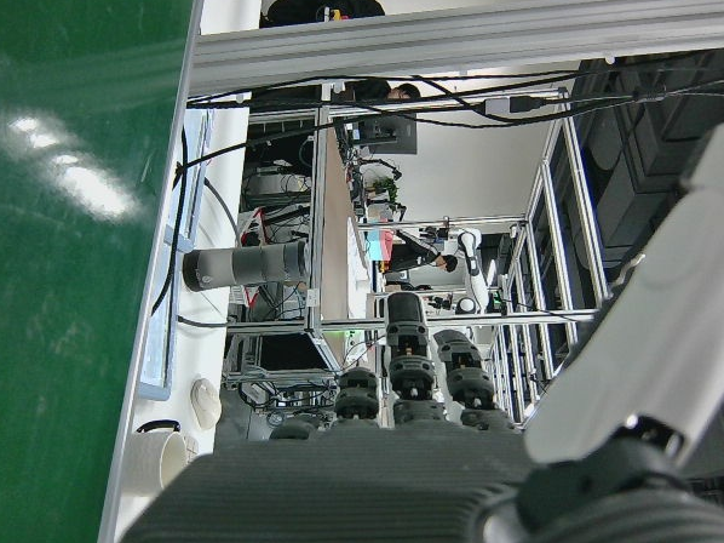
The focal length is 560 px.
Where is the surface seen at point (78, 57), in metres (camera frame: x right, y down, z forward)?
(-0.139, -0.105, 0.275)

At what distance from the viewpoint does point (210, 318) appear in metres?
1.149

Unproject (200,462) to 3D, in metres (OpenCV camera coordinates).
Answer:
(-0.026, 0.031, 0.091)

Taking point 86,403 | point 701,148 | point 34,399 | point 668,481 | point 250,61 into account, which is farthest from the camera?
point 250,61

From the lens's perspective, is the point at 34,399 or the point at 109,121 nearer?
the point at 34,399

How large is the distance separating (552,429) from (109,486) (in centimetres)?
27.0

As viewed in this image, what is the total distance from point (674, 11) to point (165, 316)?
0.793 metres

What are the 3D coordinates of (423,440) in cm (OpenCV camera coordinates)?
(1.0, 2.9, 9.5)

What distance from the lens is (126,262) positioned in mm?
311

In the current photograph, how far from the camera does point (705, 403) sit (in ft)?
0.248

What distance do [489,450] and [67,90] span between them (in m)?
0.263

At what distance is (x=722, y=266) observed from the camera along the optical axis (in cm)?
7.4

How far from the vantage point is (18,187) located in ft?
0.755

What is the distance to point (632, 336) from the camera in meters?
0.079

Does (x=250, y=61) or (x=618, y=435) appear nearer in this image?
(x=618, y=435)

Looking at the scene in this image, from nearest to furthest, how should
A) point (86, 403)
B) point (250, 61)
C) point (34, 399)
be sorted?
point (34, 399) → point (86, 403) → point (250, 61)

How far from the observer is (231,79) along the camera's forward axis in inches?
23.86

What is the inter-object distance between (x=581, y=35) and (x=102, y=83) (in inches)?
18.74

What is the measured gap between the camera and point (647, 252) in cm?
8.4

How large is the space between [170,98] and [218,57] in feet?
0.830

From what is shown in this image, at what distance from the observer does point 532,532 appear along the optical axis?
0.238 ft

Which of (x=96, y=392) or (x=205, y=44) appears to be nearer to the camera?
(x=96, y=392)

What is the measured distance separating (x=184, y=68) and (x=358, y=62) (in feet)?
0.759
